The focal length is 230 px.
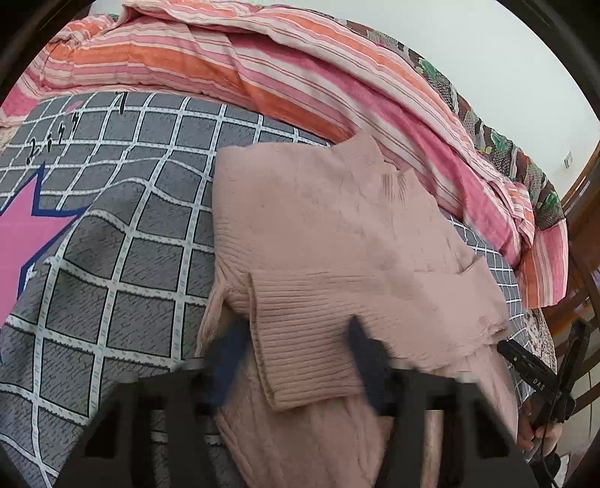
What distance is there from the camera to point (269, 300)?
11.8 cm

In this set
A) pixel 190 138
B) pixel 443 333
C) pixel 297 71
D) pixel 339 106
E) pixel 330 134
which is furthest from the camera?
pixel 330 134

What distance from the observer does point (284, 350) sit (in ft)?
0.346

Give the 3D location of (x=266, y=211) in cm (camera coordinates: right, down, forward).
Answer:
(-2.2, -3.6, 16.3)

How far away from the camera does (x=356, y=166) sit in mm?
234

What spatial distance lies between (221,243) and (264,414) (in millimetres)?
100

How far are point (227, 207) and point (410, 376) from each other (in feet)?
0.481

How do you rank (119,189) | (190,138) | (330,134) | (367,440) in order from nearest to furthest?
(367,440) → (119,189) → (190,138) → (330,134)

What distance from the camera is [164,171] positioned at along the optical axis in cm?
15.4

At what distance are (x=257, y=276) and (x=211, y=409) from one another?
0.241ft

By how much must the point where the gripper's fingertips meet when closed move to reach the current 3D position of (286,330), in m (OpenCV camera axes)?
(-0.005, 0.000, -0.018)

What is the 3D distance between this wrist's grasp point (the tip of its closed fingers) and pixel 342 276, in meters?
0.043

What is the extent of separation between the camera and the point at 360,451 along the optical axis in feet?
0.282

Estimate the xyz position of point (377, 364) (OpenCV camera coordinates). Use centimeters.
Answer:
(3.1, 4.0, 7.9)

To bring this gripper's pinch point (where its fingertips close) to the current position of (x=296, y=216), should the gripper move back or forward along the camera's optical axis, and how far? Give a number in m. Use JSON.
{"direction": "forward", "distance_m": 0.043}

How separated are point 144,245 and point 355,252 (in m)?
0.152

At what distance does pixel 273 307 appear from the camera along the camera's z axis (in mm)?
117

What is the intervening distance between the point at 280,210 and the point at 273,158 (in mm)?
63

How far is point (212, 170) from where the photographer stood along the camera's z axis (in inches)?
7.43

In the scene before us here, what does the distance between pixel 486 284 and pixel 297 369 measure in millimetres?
319

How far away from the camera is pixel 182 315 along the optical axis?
0.111 metres

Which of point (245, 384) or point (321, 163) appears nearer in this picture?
point (245, 384)

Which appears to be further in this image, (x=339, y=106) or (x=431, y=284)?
(x=339, y=106)

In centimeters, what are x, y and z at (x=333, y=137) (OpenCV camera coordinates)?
(5.3, -17.6, 29.3)

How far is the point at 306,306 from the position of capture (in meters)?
0.122

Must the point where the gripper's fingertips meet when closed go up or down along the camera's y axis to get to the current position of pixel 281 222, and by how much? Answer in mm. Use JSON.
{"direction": "up", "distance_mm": 62}
